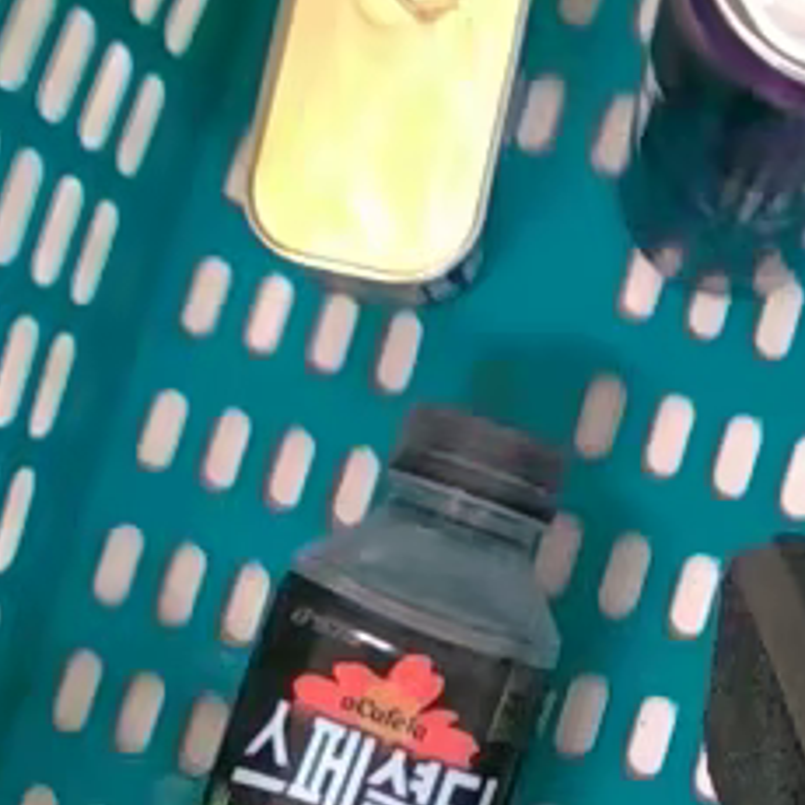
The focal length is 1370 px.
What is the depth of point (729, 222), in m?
0.281
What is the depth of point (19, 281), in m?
0.307
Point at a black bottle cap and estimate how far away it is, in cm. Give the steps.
Pixel: (453, 446)
Edges: (404, 432), (559, 485)
Apparent span = √((559 - 404)² + (485 - 432)²) = 164 px
Real span ≈ 3.7 cm
Distance from the camera = focal length × real span / apparent span = 1370 × 3.7 / 164 = 30.9 cm
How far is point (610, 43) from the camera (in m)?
0.360
